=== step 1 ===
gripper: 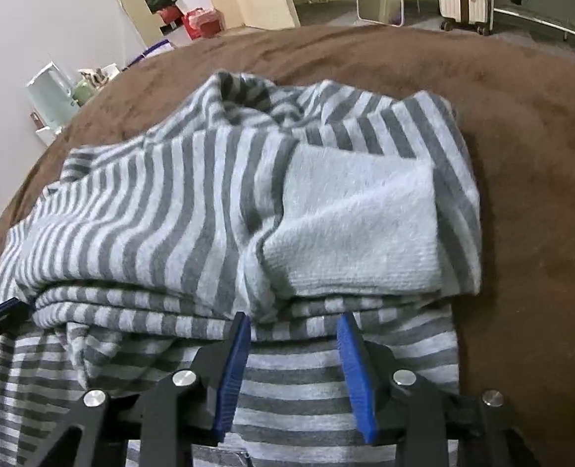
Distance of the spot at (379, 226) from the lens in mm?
Estimated at 133 mm.
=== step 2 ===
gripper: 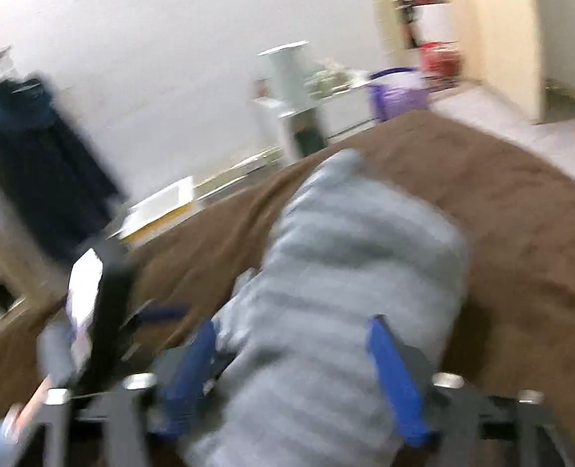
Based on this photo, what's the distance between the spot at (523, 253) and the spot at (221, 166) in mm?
They're about 1310 mm apart.
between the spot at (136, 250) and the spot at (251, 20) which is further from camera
The more distant is the spot at (251, 20).
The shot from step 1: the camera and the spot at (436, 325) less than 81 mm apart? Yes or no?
No.
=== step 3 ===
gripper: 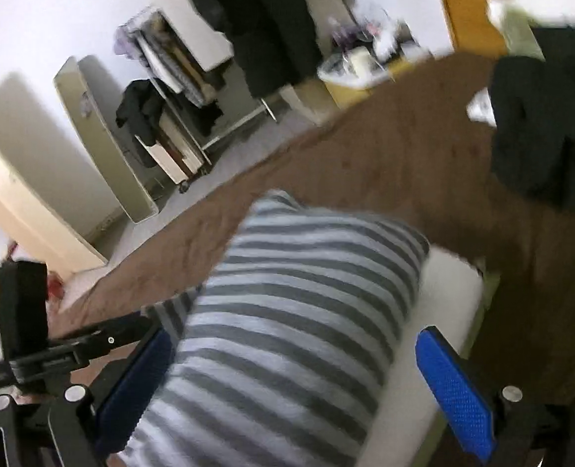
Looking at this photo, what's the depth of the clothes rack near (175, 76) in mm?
1567 mm or so.
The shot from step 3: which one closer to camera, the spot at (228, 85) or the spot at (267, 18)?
The spot at (267, 18) is in front.
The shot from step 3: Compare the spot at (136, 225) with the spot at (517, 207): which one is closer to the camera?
It looks like the spot at (517, 207) is nearer.
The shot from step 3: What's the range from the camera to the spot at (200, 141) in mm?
I'd say 2041 mm.
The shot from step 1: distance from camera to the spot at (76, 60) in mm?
It's roughly 1033 mm from the lens.
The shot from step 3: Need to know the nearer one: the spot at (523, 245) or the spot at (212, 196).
The spot at (523, 245) sits closer.
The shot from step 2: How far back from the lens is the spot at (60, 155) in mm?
Roughly 903 mm.
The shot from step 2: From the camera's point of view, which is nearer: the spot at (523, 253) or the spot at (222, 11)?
The spot at (523, 253) is the nearer one.
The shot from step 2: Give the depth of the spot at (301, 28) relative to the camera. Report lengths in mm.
1158 mm from the camera.
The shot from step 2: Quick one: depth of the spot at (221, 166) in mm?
Looks like 1396 mm.
